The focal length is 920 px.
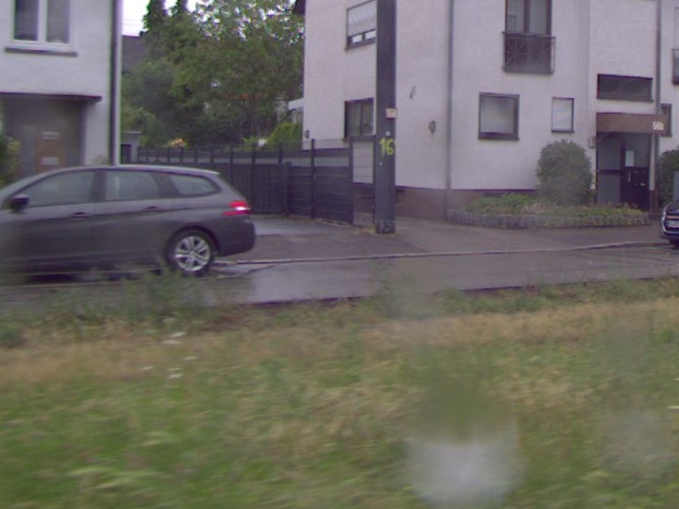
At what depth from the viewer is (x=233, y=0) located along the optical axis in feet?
215

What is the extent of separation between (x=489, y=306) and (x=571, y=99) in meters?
16.6

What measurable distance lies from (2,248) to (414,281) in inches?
215

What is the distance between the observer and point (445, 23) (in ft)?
73.7

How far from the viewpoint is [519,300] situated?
9.34 m

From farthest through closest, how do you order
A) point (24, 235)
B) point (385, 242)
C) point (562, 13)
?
point (562, 13) > point (385, 242) > point (24, 235)

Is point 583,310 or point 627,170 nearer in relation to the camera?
point 583,310

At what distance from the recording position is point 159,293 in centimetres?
857

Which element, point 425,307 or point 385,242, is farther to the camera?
point 385,242

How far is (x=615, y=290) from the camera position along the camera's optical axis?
32.0 ft

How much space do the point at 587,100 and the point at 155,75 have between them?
5027 centimetres

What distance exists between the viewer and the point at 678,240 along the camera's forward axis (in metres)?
16.6

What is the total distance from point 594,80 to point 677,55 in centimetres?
255

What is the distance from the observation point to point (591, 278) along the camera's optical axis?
10.2 meters

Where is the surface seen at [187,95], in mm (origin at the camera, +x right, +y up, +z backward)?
(-10351, 10677, -65821)

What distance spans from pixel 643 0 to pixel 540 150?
5575 millimetres

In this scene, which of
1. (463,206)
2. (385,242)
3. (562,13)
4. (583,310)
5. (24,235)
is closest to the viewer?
(583,310)

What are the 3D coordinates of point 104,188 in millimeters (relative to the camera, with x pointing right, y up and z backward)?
(-2994, 862, -12618)

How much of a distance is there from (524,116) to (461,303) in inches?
607

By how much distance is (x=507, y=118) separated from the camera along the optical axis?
936 inches

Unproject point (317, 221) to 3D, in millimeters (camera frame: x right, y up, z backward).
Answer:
(-416, 652, -19413)

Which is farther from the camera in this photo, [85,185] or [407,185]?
[407,185]

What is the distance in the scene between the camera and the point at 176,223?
12898 mm
